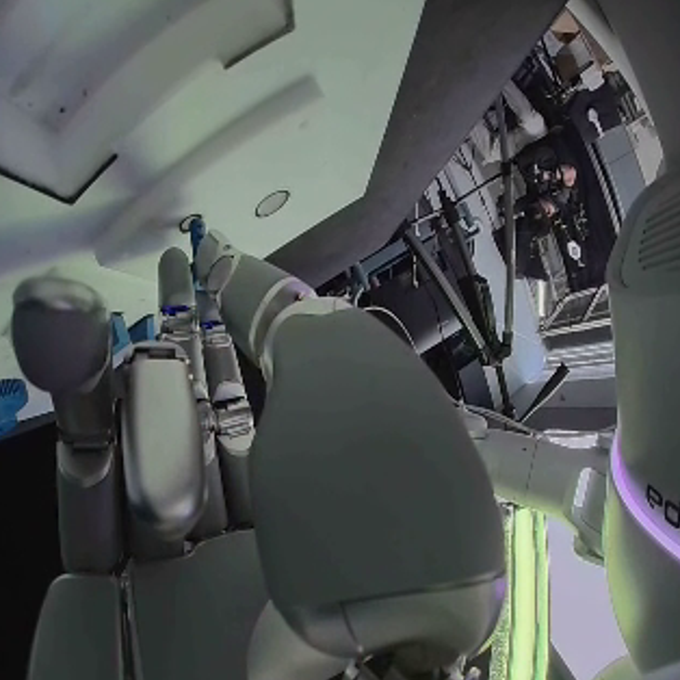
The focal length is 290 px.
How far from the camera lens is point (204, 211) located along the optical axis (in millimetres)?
123

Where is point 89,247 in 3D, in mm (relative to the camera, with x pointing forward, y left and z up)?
(91, 104, 34)

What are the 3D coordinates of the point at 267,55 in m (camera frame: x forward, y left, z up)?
(0.075, 0.019, 0.074)

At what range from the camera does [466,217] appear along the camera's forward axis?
1356 millimetres

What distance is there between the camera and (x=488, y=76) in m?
0.177

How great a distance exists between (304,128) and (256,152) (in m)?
0.025

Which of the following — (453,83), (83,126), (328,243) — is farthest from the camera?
(328,243)

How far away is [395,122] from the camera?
0.177 m

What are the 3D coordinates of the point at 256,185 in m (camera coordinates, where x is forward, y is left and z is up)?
(0.135, 0.040, 0.063)

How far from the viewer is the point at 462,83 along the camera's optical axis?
0.170 m

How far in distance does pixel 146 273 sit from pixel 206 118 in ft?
0.293

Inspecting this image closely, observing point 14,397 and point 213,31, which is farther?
point 14,397

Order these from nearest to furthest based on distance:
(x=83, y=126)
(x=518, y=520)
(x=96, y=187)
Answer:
(x=83, y=126) < (x=96, y=187) < (x=518, y=520)

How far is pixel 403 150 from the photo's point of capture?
231 millimetres

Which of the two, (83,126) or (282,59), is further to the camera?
(282,59)

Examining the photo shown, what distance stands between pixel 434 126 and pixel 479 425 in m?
0.393

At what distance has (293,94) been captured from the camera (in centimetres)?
9.9

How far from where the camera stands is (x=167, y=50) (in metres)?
0.041

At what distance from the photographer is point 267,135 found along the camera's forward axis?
0.108 meters

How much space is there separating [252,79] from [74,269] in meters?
0.101

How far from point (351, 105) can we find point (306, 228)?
0.131 m

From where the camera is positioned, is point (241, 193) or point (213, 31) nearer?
point (213, 31)

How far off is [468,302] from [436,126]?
2.030ft
